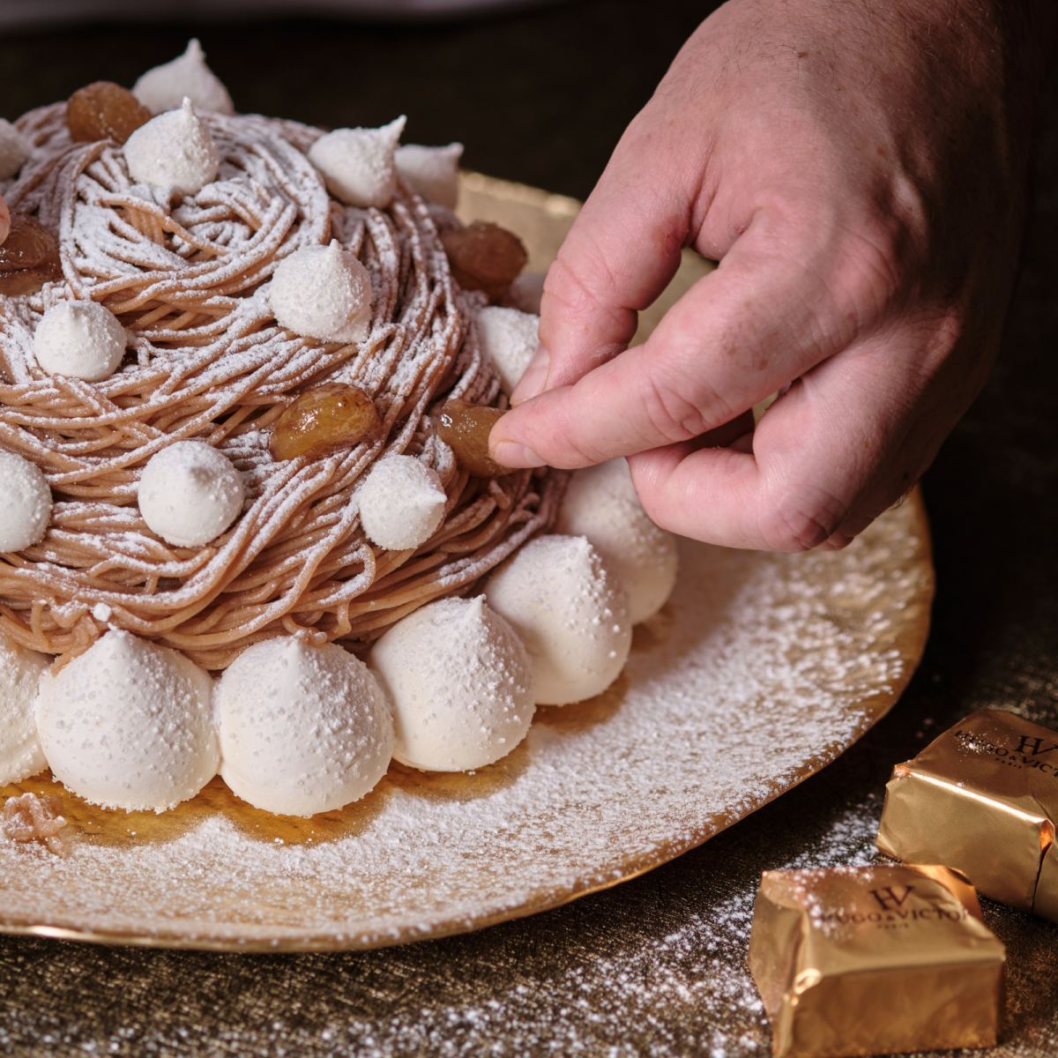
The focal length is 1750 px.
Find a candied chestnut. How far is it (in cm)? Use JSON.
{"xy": [324, 422], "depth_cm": 41.4}
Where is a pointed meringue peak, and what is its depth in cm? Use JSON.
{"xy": [183, 85], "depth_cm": 48.4}
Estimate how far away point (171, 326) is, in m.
0.426
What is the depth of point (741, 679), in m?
0.474
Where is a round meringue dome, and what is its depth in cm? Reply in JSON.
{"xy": [301, 726], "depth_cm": 39.9}
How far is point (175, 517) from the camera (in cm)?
40.0
